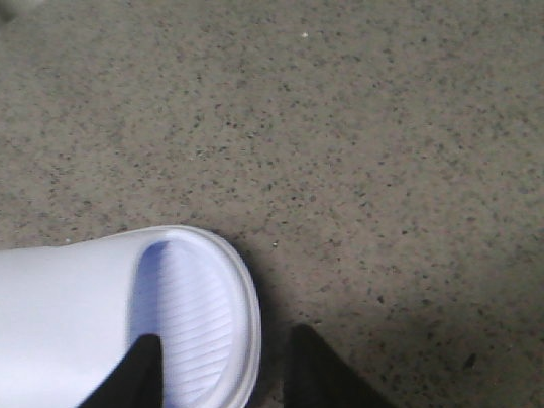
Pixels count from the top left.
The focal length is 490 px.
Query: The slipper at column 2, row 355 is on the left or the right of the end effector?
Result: left
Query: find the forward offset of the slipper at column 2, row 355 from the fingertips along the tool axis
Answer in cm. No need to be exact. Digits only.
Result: 7
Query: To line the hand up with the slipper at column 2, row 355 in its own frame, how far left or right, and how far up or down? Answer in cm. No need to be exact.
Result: left: 9 and down: 4
